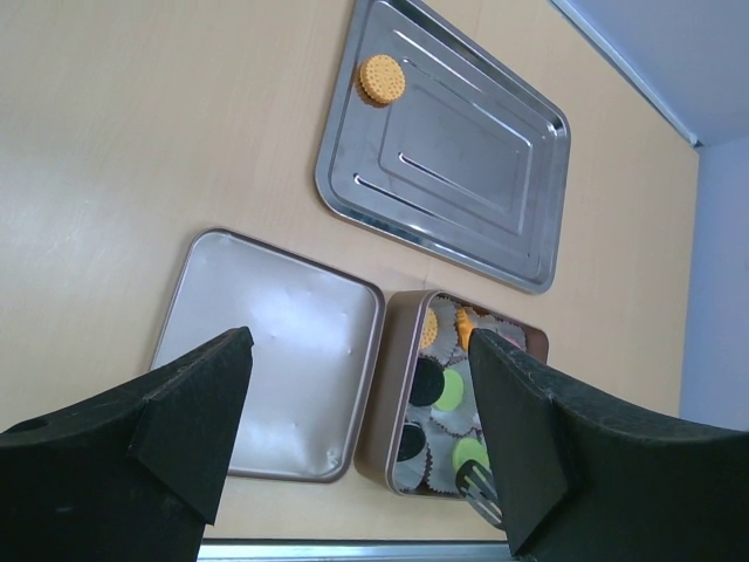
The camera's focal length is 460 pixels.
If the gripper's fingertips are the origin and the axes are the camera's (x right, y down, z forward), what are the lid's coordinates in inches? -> (-3.3, 1.5, 9.1)
